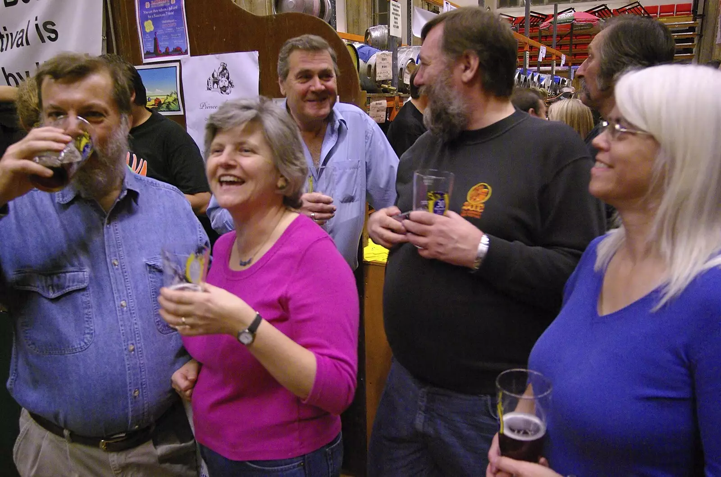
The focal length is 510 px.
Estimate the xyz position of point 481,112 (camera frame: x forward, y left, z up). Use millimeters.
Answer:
(1608, -380, 396)

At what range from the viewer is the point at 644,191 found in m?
1.05

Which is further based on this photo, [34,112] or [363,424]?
[363,424]

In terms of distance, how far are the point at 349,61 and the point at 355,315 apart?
179 centimetres

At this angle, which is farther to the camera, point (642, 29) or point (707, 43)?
point (707, 43)

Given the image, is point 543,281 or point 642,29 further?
point 642,29

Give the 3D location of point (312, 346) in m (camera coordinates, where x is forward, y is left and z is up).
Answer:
(1.19, 0.11, -0.25)

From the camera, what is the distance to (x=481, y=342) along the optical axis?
4.91ft

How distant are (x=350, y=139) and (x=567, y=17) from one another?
11.9 meters

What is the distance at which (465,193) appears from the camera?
1.54 m

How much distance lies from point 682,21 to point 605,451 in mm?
14274

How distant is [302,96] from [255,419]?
157 cm

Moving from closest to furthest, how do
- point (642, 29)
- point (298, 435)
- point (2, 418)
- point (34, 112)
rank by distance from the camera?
point (298, 435) → point (34, 112) → point (642, 29) → point (2, 418)

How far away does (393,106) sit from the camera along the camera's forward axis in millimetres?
4027

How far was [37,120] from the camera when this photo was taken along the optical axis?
1.62 meters

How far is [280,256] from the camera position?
4.17 ft

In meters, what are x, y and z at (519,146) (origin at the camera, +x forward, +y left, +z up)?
(1.50, -0.47, 0.27)

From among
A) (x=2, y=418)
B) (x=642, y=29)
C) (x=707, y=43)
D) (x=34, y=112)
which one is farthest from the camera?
(x=707, y=43)

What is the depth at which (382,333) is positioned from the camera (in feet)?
9.02

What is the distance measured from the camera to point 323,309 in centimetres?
121

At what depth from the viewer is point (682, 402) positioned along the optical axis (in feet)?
3.09

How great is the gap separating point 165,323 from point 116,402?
9.4 inches

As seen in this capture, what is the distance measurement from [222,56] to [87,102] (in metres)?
1.70
